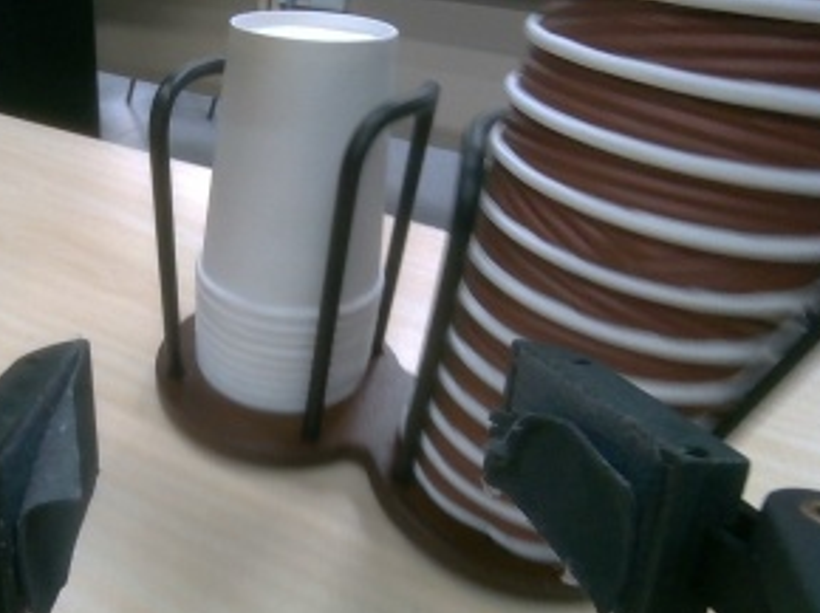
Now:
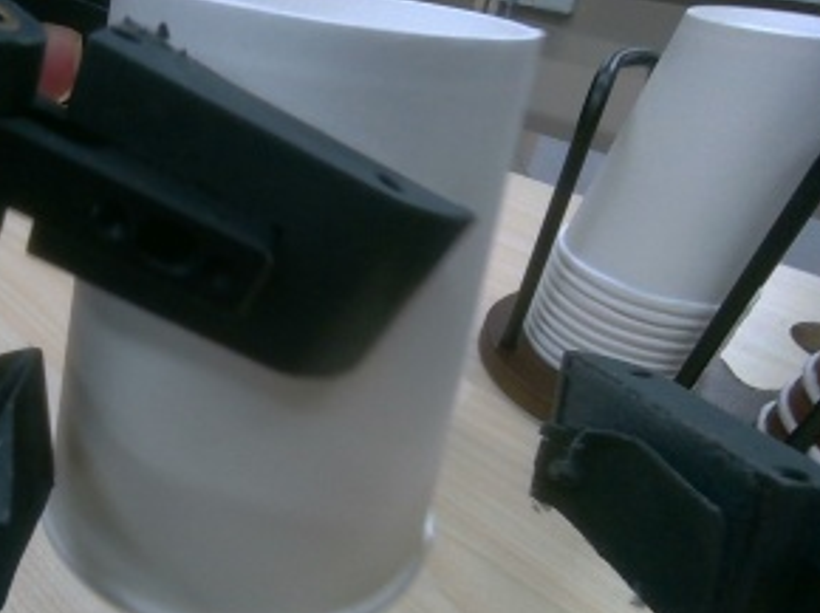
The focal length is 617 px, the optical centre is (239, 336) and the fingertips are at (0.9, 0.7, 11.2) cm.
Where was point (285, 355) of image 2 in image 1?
out of view
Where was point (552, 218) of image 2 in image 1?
[164, 233]
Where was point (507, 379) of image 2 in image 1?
[179, 411]
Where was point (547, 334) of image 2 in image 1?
[209, 361]
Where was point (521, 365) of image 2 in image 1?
[194, 395]
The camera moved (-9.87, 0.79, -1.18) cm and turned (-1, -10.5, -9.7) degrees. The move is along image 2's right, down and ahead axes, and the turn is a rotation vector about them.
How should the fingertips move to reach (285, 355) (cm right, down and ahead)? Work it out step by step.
Match in image 1: out of view, so can't triangulate
Depth by eye ≈ 7.8 cm
Right of the camera = (x - centre x) * depth / focal length = (285 - 239) * 7.8 / 617 = 0.6 cm
Down from the camera = (y - centre y) * depth / focal length = (355 - 336) * 7.8 / 617 = 0.2 cm
Offset = (right, down, depth) - fingertips = (0.6, 0.2, 7.8) - (0.9, 0.7, 11.2) = (-0.3, -0.5, -3.4) cm
Between the fingers? maybe
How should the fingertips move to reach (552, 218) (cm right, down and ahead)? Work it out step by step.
Match in image 1: (164, 233)
Lens distortion: small
Without the rotation = (164, 233) rotated by (1, 10.5, 9.7) degrees = (296, 221)
Shift in x = 296 - 552 = -256 px
Pixels from centre = 296 - 239 = 57 px
Depth = (focal length * move right - pixels from centre * move ahead) / shift = (617 * (-9.87) - 57 * (-1.18)) / (-256) = (-6089.79 - (-67.26)) / (-256) = -6022.53 / (-256) = 23.5 cm
Right of the camera = (x - centre x) * depth / focal length = (552 - 239) * 23.5 / 617 = 11.9 cm
Down from the camera = (y - centre y) * depth / focal length = (218 - 336) * 23.5 / 617 = -4.5 cm
Offset = (right, down, depth) - fingertips = (11.9, -4.5, 23.5) - (0.9, 0.7, 11.2) = (11.0, -5.2, 12.3) cm
Between the fingers? no
